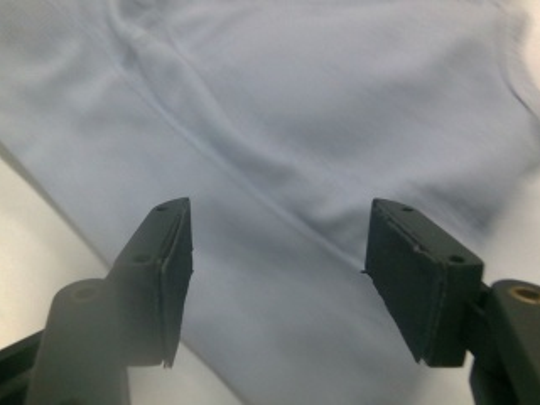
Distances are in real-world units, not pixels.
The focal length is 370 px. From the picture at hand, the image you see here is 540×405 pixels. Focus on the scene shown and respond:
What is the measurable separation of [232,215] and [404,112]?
0.089 meters

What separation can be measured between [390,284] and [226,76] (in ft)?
0.392

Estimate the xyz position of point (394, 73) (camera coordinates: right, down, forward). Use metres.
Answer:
(0.056, -0.058, 0.168)

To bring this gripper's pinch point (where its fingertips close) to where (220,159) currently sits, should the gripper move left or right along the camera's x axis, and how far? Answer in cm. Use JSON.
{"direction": "left", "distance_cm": 2.2}

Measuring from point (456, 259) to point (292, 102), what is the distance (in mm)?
106

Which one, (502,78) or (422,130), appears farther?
(502,78)

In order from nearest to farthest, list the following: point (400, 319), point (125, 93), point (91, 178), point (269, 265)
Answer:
point (400, 319)
point (269, 265)
point (91, 178)
point (125, 93)

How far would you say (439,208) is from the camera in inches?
5.31

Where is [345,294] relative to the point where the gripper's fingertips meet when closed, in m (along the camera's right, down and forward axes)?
(0.021, 0.021, 0.000)

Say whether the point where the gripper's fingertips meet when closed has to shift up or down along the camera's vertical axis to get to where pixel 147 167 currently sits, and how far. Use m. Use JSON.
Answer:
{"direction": "up", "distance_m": 0.020}

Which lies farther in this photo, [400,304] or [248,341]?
[248,341]

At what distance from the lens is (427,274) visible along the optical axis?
0.240 ft

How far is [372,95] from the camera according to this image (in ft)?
0.536

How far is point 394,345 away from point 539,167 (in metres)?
0.110

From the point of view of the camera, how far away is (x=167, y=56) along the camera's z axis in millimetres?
168

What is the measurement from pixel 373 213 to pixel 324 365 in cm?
5.5

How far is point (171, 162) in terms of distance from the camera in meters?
0.148

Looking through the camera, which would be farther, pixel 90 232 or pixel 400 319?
pixel 90 232

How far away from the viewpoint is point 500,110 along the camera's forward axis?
0.554 feet

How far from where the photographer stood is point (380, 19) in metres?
0.182

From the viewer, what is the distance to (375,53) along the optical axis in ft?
0.568

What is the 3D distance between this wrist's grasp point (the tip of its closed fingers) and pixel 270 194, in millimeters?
26

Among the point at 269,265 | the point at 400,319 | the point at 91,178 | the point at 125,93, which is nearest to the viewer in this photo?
the point at 400,319

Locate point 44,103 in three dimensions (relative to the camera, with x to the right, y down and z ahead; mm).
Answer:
(-104, -46, 162)

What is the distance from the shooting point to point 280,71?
0.546 feet

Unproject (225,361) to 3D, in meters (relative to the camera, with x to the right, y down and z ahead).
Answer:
(-0.015, 0.052, 0.119)

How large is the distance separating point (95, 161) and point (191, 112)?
46 mm
